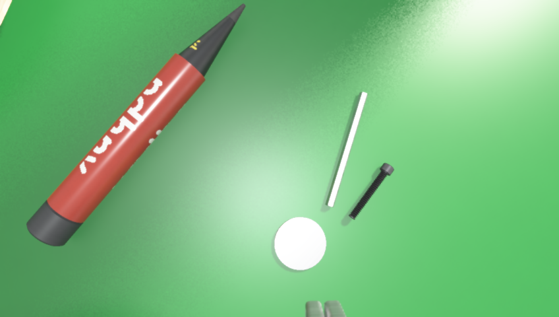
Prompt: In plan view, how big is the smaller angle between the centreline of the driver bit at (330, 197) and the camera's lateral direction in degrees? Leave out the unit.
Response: 72

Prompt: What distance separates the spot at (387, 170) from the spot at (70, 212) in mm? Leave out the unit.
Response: 147

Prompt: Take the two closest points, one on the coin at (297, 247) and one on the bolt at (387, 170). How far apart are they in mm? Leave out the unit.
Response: 15

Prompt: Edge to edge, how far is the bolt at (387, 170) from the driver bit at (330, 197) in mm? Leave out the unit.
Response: 8

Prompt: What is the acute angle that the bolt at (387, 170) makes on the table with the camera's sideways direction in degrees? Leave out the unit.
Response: 52

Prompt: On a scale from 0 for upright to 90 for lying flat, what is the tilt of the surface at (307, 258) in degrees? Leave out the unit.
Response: 90

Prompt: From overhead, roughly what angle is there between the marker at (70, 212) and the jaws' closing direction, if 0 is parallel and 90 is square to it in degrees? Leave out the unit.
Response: 50

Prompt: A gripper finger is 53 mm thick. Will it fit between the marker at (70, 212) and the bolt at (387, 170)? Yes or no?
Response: Yes

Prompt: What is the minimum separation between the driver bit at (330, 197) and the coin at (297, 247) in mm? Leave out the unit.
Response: 10

